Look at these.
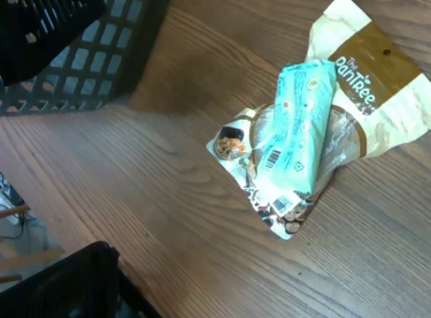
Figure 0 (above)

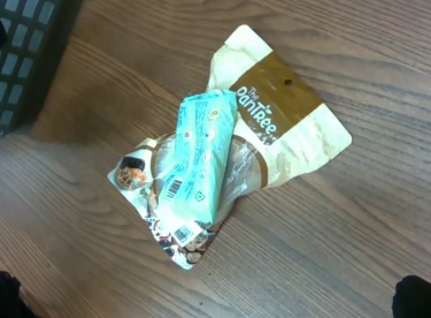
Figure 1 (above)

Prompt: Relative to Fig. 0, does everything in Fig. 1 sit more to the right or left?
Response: left

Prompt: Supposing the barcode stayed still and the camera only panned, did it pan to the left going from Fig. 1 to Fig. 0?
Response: yes

